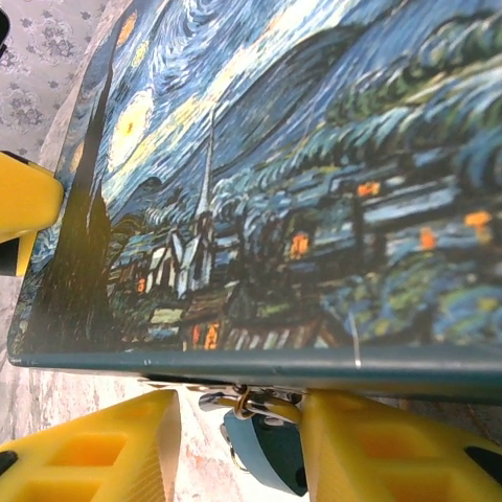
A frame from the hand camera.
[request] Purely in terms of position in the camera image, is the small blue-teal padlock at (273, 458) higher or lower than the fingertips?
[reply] lower
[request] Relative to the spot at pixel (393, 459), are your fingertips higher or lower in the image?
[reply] higher
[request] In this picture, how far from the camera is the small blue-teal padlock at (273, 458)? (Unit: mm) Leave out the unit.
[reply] 95
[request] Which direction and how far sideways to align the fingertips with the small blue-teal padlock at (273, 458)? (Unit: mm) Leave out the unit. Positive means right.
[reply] 8
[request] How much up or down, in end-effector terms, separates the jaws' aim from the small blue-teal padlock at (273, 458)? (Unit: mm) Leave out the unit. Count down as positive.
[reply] 13
